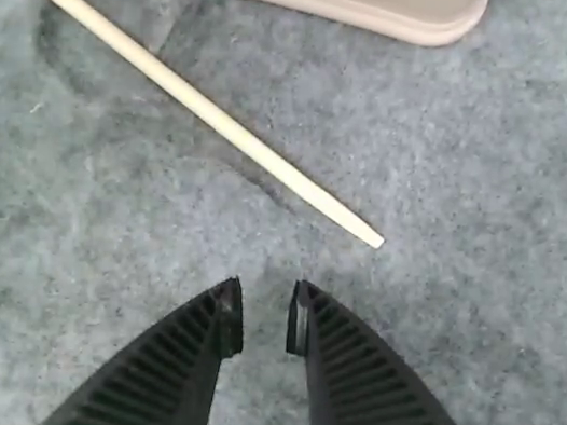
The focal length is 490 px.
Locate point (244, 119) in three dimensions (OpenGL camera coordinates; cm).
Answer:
(-1.2, 2.8, -14.5)

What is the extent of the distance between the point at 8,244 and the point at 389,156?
0.113 m

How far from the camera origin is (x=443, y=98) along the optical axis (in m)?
0.151

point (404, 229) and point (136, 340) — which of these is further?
point (404, 229)

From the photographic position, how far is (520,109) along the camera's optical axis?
0.152 m

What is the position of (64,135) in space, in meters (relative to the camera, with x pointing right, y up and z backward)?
(-0.064, 0.022, -0.141)

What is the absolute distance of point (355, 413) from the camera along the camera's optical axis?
0.290ft

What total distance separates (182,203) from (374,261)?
0.190 feet

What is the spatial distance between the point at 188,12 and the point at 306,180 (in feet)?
0.207

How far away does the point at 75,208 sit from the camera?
138 millimetres

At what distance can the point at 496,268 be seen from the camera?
0.476ft

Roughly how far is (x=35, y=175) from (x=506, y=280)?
5.48 inches

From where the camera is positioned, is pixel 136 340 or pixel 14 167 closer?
pixel 136 340

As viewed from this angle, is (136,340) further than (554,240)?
No

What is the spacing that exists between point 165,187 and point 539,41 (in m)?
0.123

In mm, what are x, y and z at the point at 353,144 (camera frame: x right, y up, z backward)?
(21, 20, -147)

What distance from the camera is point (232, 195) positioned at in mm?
142

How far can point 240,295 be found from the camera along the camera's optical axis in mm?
122

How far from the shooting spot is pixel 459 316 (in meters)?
0.142

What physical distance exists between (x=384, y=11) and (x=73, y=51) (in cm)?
9.3

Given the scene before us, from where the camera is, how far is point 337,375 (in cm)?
9.9
